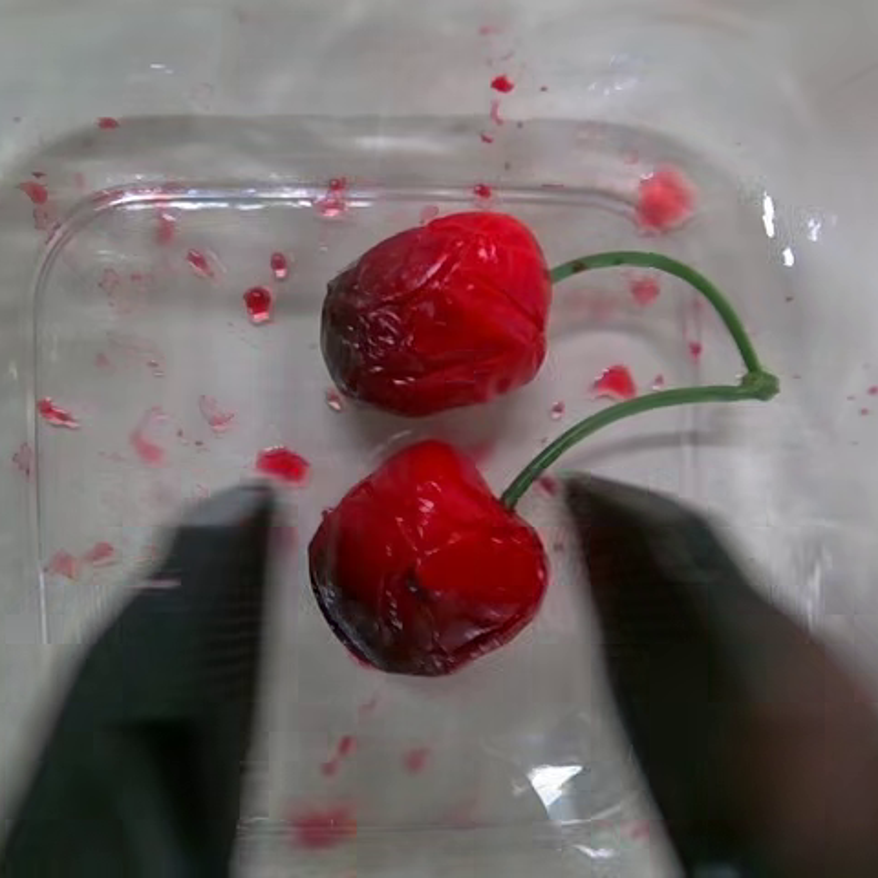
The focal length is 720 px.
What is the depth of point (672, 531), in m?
0.08
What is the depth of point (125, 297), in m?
0.11
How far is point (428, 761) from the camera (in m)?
0.11
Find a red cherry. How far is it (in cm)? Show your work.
Position in the image: (436, 319)
Edge pixels: (324, 355), (549, 280)
Apparent size = sqrt((549 - 324)^2 + (355 - 280)^2) = 237 px
Real size: about 3.1 cm
Distance from the camera = focal length * real size / apparent size = 720 * 3.1 / 237 = 9.4 cm
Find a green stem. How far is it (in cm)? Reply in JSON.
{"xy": [756, 385], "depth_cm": 10.9}
